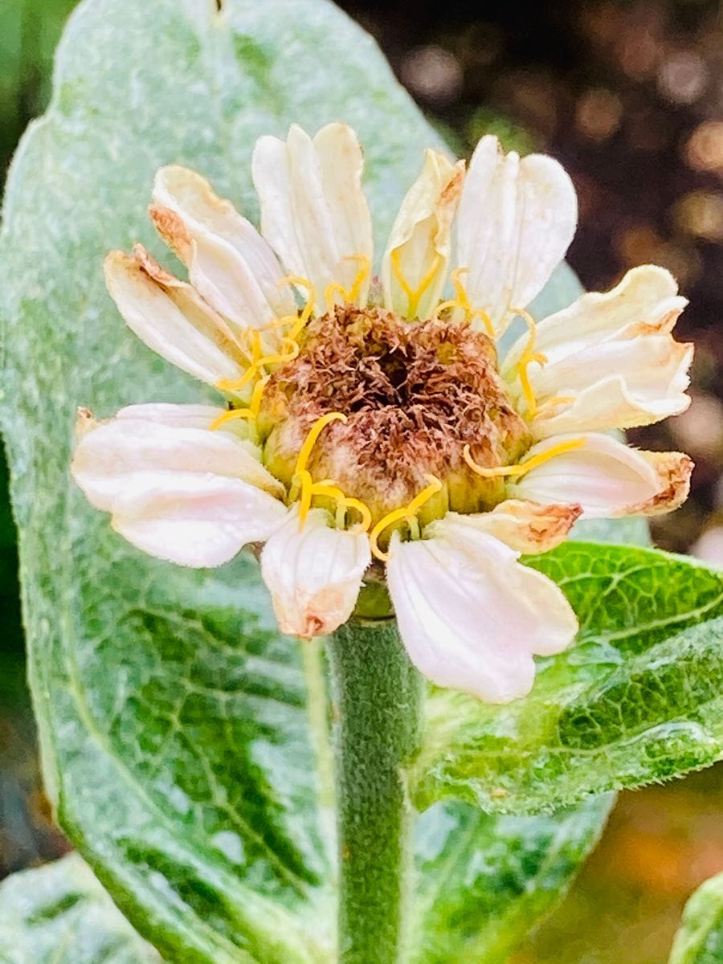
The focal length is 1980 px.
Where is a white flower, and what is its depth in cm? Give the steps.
Location: (390, 398)
Endpoints: (120, 312), (684, 490)
Apparent size = √((684 - 120)² + (490 - 312)²) = 591 px
Actual size ≈ 4.1 cm
Distance from the camera = focal length · actual size / apparent size = 1980 · 4.1 / 591 = 13.7 cm
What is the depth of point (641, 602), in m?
0.148
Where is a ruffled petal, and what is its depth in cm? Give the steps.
Location: (177, 484)
Endpoints: (79, 442), (275, 526)
Apparent size = √((275 - 79)² + (526 - 442)²) = 213 px
Actual size ≈ 1.4 cm
Distance from the camera = focal length · actual size / apparent size = 1980 · 1.4 / 213 = 13.0 cm
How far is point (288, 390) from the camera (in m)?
0.140
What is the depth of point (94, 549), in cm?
16.2
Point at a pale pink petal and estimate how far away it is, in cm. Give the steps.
Location: (160, 456)
Endpoints: (73, 456), (259, 458)
Apparent size = √((259 - 73)² + (458 - 456)²) = 186 px
Actual size ≈ 1.2 cm
Distance from the camera = focal length · actual size / apparent size = 1980 · 1.2 / 186 = 12.8 cm
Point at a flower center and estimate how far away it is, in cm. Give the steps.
Location: (394, 411)
Endpoints: (264, 386), (528, 440)
Apparent size = √((528 - 264)² + (440 - 386)²) = 269 px
Actual size ≈ 1.9 cm
Distance from the camera = focal length · actual size / apparent size = 1980 · 1.9 / 269 = 14.0 cm
